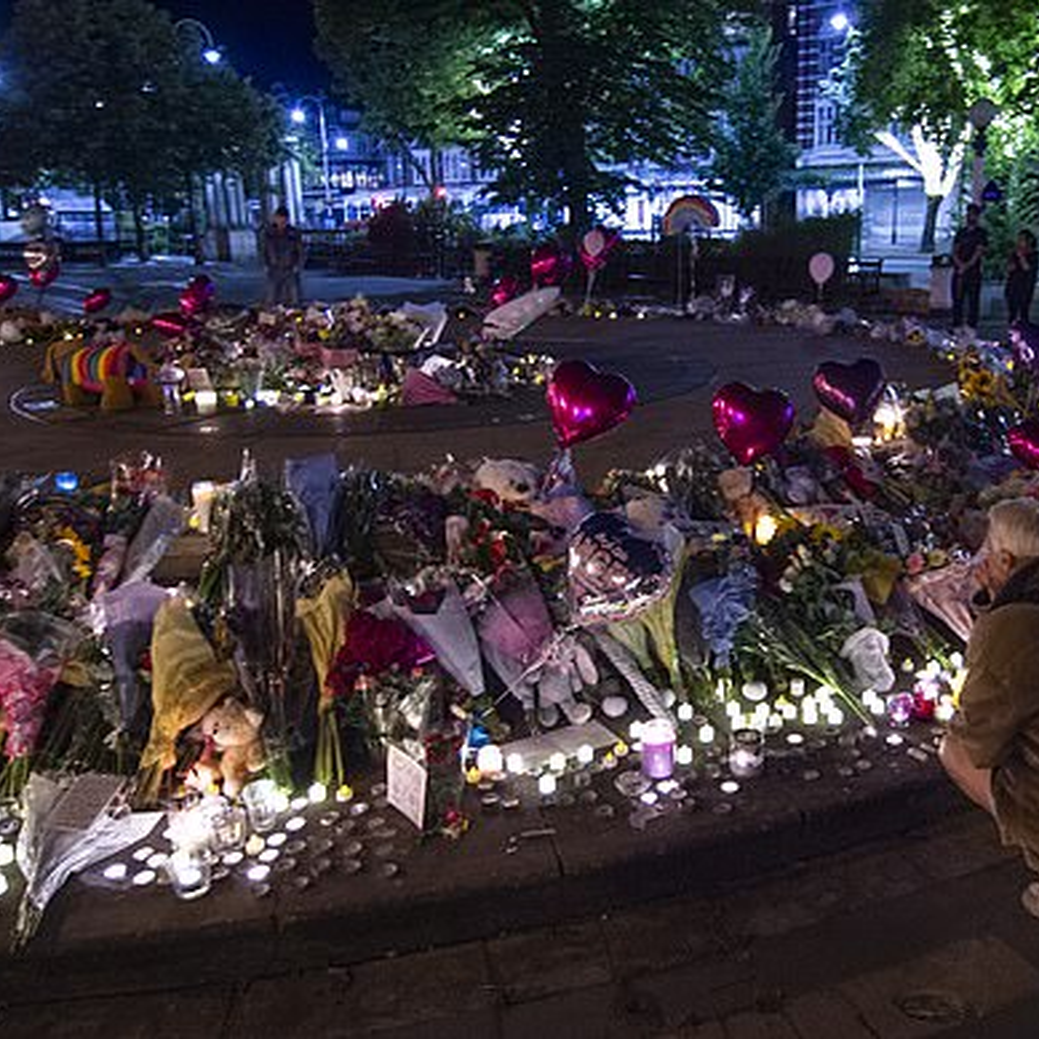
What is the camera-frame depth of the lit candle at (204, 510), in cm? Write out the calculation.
Opposite edges: (205, 480), (204, 533)
Physical span parallel to the image plane ~ 29.0 cm
Span in pixels = sqrt((205 - 204)**2 + (533 - 480)**2) = 53 px
Focal length ~ 1080 px
Distance = focal length * physical span / span in pixels = 1080 * 29.0 / 53 = 590.9 cm
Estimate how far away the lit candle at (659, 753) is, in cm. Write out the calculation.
Opposite edges: (657, 718), (657, 780)
Physical span parallel to the image plane ~ 23.9 cm
Span in pixels = 780 - 718 = 62 px
Distance = focal length * physical span / span in pixels = 1080 * 23.9 / 62 = 416.3 cm
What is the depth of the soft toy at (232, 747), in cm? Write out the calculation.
Opposite edges: (231, 697), (231, 796)
Physical span parallel to the image plane ~ 36.3 cm
Span in pixels = 796 - 697 = 99 px
Distance = focal length * physical span / span in pixels = 1080 * 36.3 / 99 = 396.0 cm
